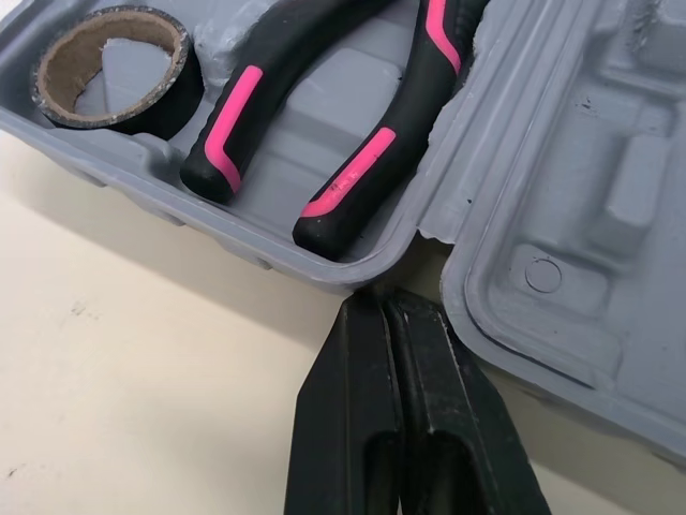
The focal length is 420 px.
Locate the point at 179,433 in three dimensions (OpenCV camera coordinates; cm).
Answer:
(-3.8, 4.0, 9.7)

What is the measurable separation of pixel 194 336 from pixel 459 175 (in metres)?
0.074

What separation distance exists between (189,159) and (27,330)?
67 mm

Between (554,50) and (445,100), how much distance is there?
0.028m

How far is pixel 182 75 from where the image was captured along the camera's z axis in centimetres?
10.8

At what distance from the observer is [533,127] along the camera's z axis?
0.091 metres

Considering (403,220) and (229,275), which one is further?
(229,275)

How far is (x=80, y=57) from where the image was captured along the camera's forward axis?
0.373ft

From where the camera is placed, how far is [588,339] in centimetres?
7.9

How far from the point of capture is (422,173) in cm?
8.8

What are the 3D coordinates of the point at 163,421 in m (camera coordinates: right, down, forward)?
(-0.043, 0.038, 0.099)

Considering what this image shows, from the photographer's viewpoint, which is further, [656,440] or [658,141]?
[658,141]

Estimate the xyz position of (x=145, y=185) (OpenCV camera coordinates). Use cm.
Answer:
(-4.2, -1.6, 8.9)

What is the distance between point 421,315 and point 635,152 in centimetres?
6.3

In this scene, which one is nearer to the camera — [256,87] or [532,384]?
[532,384]

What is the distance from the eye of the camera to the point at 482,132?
9.4cm

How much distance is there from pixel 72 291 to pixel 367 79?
0.100 meters

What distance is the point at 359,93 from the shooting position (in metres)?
0.113

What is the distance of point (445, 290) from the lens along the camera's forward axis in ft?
0.257

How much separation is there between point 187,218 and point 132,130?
1.37 inches

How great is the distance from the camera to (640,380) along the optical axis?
0.074 m
